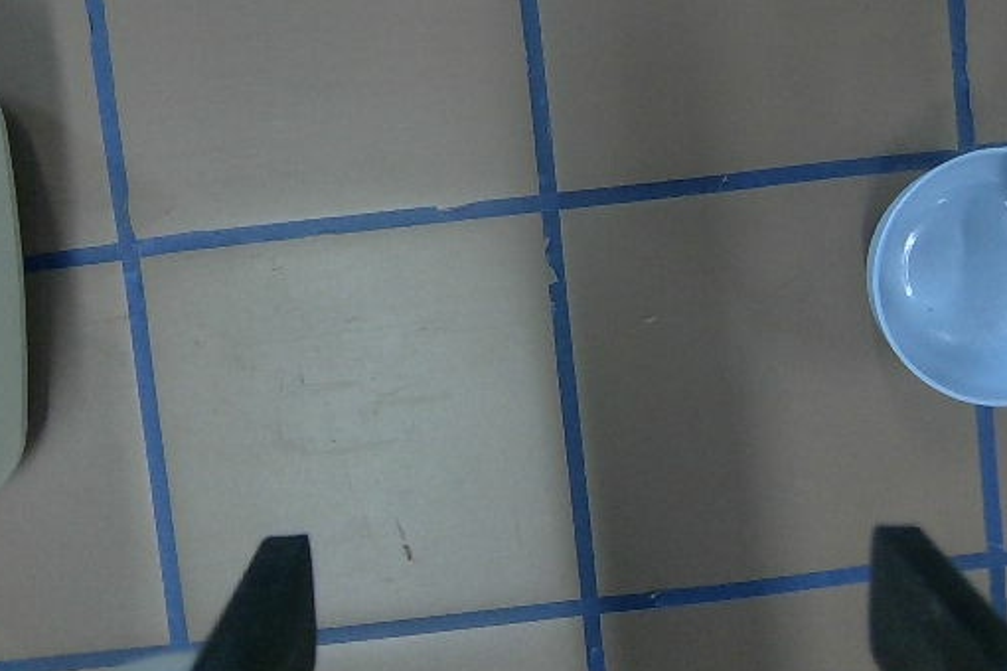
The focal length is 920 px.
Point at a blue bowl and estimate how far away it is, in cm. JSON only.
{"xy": [958, 243], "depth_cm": 52.9}
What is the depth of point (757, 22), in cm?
51.5
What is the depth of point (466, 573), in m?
0.548
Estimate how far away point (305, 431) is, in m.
0.538
